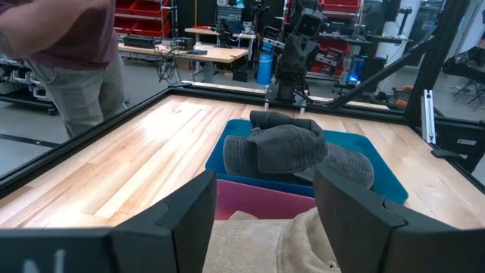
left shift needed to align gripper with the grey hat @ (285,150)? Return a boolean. false
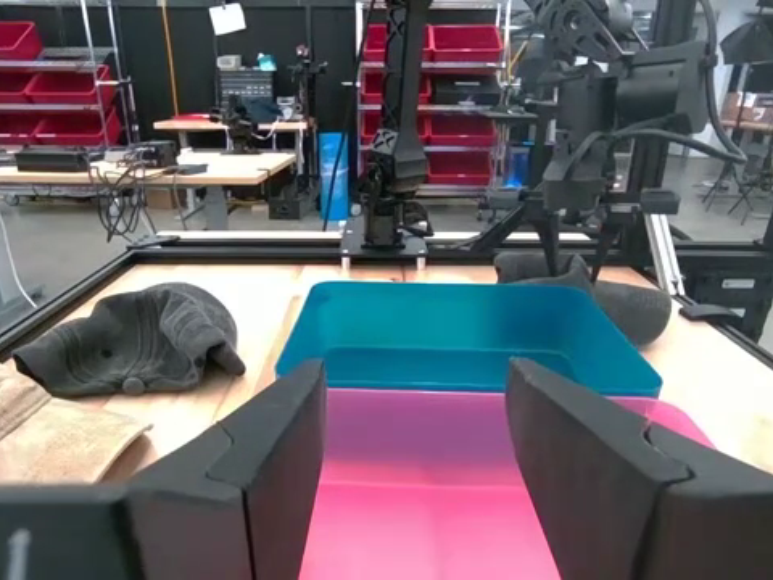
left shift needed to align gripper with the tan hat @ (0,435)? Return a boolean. true
